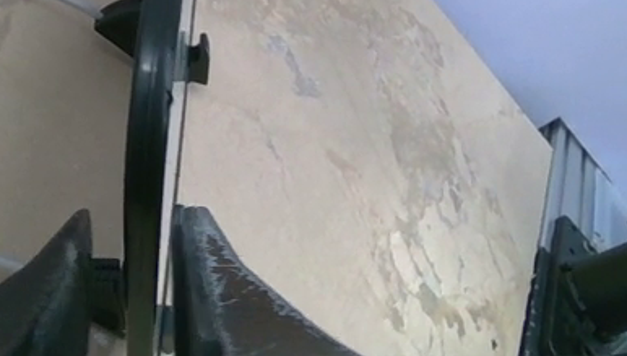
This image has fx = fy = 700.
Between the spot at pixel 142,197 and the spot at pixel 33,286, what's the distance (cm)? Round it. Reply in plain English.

Measured point to point, the spot at pixel 142,197 and the spot at pixel 33,286 are 2 centimetres apart.

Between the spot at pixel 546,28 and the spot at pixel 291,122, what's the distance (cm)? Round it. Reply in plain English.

Measured point to point, the spot at pixel 546,28 and the spot at pixel 291,122 are 47 centimetres apart.

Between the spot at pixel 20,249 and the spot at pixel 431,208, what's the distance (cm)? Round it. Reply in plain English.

Measured point to point, the spot at pixel 20,249 and the spot at pixel 431,208 are 35 centimetres apart.

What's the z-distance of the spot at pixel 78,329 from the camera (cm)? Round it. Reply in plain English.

From the lens, the spot at pixel 78,329 is about 9 centimetres away.

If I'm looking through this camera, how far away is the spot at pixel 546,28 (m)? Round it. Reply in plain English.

The spot at pixel 546,28 sits 0.83 metres from the camera.

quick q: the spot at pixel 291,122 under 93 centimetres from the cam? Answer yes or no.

Yes

